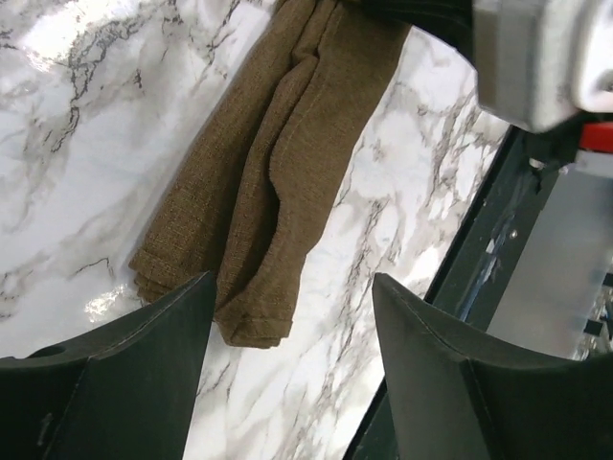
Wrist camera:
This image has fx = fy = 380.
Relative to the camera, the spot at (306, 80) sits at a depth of 0.205 m.
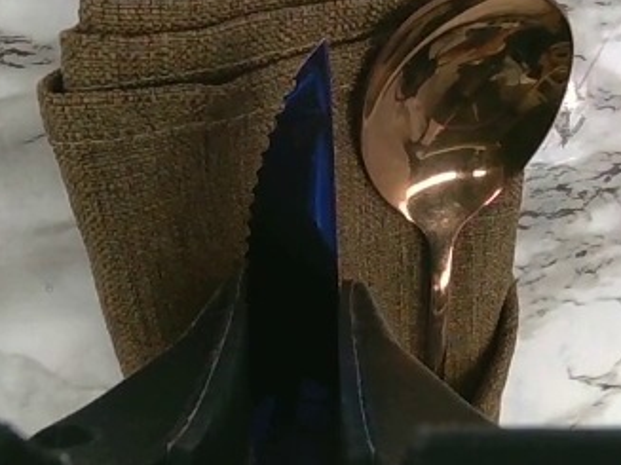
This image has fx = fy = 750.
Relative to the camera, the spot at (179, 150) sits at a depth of 0.129 m.
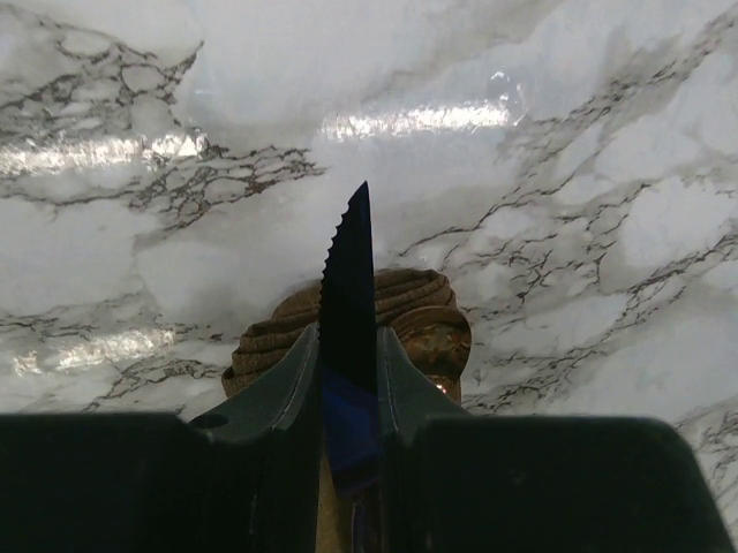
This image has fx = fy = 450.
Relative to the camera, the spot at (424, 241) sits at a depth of 0.189 m.
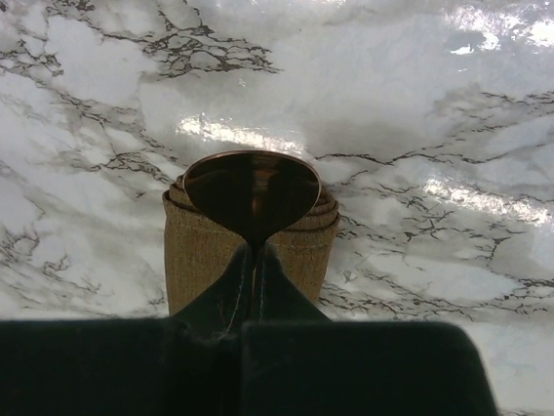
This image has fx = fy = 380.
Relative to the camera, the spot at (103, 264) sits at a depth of 0.269 m.
